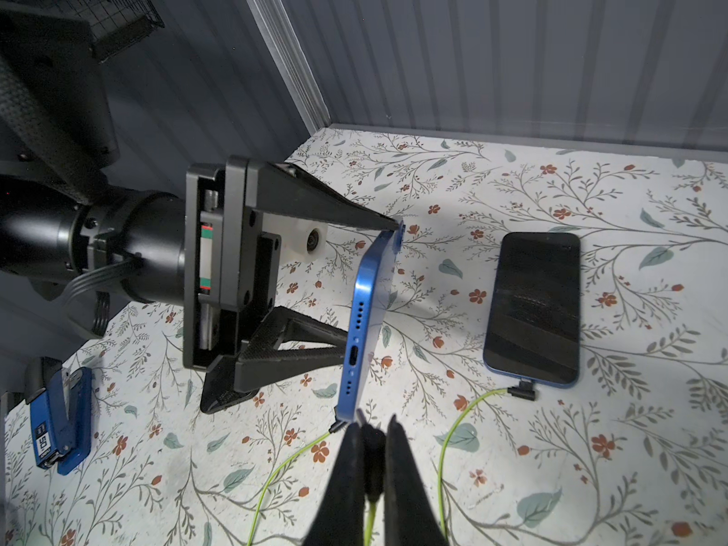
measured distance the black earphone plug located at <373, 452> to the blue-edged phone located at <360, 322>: 1.8 inches
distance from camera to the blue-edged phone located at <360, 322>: 4.7 inches
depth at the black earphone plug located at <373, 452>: 3.3 inches
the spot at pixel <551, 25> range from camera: 13.4 inches
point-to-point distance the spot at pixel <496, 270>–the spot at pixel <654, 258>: 5.3 inches
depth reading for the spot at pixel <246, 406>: 13.0 inches
